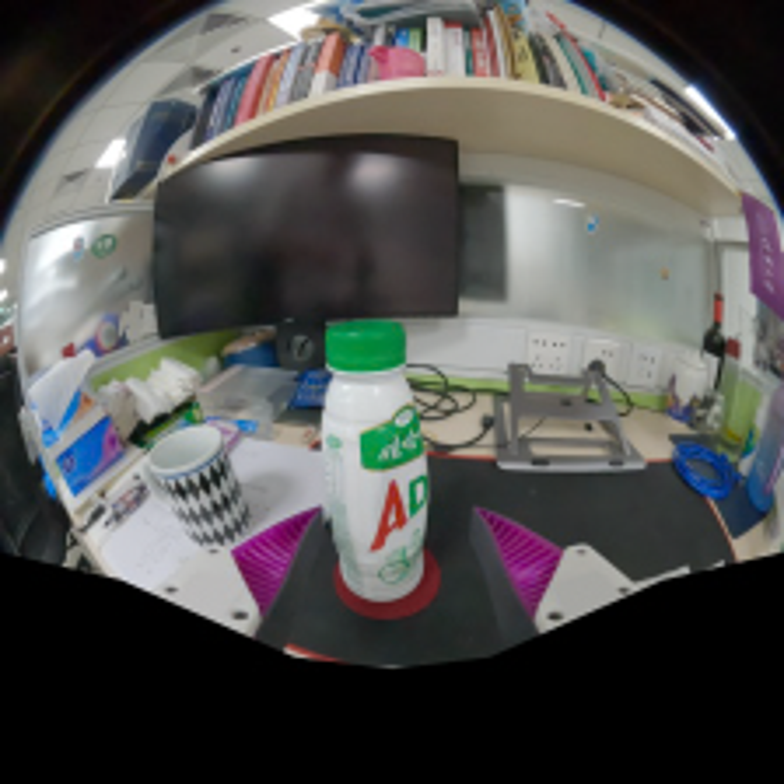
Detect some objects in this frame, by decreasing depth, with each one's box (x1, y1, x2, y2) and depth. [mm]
- white power socket: [528, 332, 570, 374], 514 mm
- white power socket: [584, 340, 626, 382], 480 mm
- white power socket: [626, 343, 662, 388], 457 mm
- black monitor: [154, 136, 458, 336], 418 mm
- gray laptop stand: [494, 364, 648, 472], 373 mm
- red round coaster: [332, 550, 441, 620], 211 mm
- black and white cup: [144, 424, 248, 546], 186 mm
- white bottle: [322, 322, 430, 602], 123 mm

